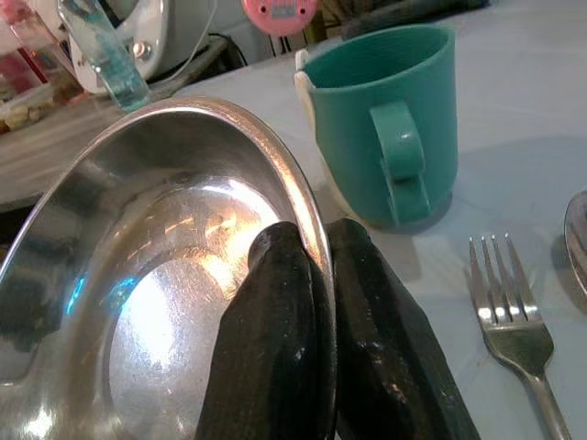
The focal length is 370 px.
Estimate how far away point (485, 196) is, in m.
0.206
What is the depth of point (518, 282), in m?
0.155
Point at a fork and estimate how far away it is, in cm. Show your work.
Location: (515, 335)
Edge pixels: (490, 351), (547, 328)
Apparent size = sqrt((547 - 490)**2 + (351 - 328)**2) = 61 px
Real size ~ 2.2 cm
Distance = focal length * real size / apparent size = 370 * 2.2 / 61 = 13.3 cm
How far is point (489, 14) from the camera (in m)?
0.437
